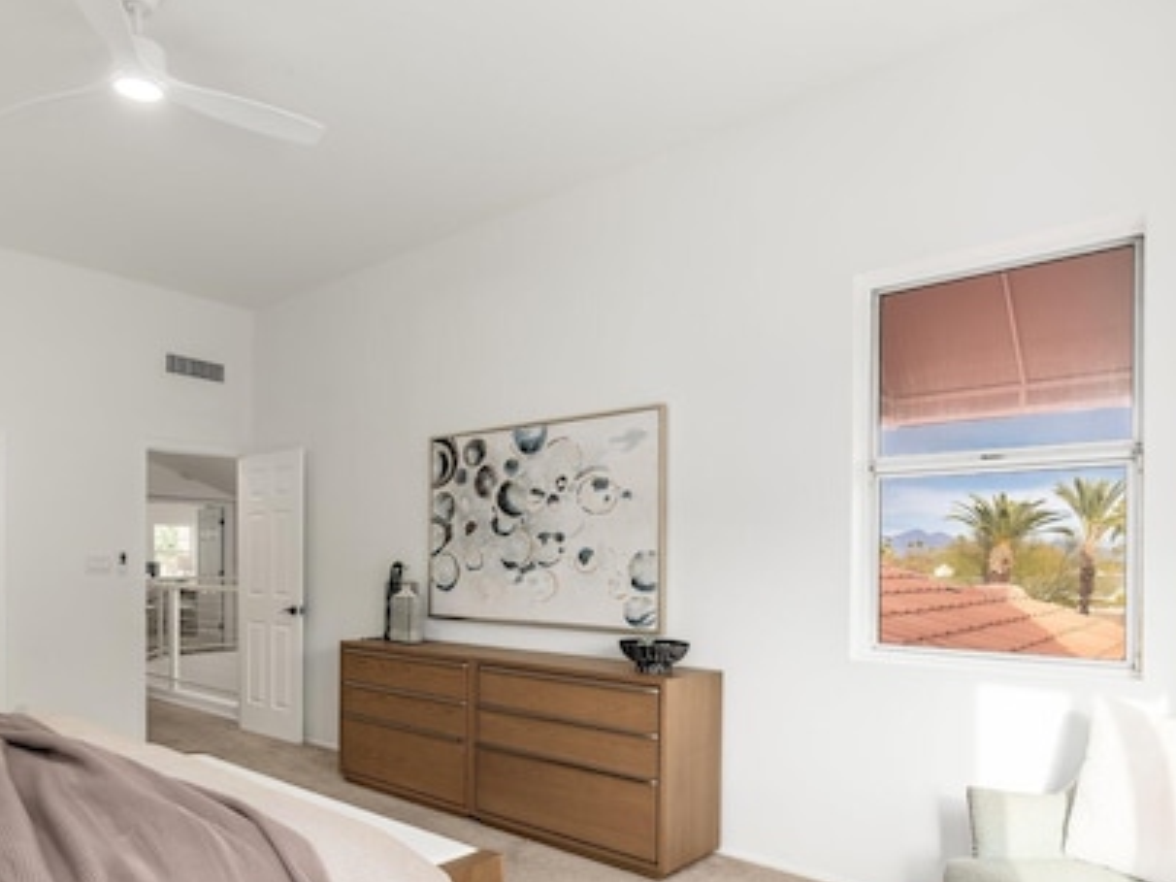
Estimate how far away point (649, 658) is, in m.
3.400
